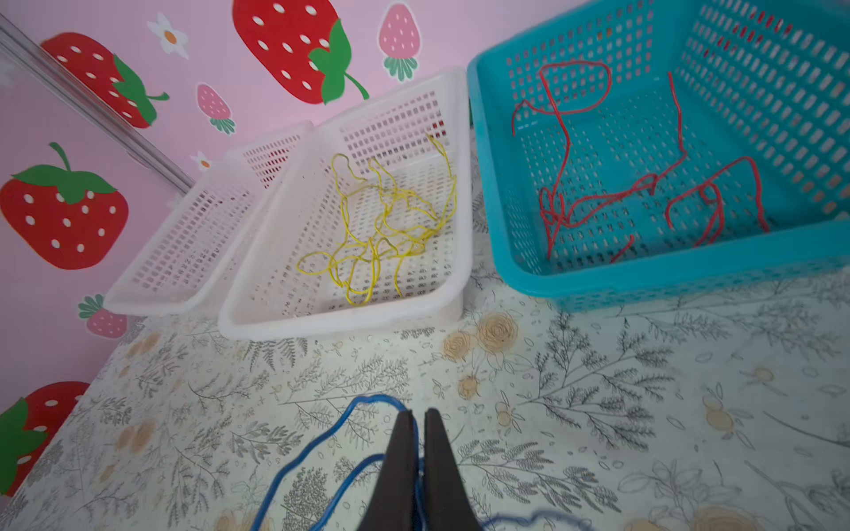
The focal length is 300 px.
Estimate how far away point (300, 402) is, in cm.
33.3
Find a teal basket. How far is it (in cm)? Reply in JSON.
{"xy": [757, 61], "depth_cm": 26.0}
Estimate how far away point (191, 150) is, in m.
0.69
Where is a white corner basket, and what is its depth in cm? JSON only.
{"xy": [178, 277], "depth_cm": 52.1}
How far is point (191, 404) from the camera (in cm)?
40.2
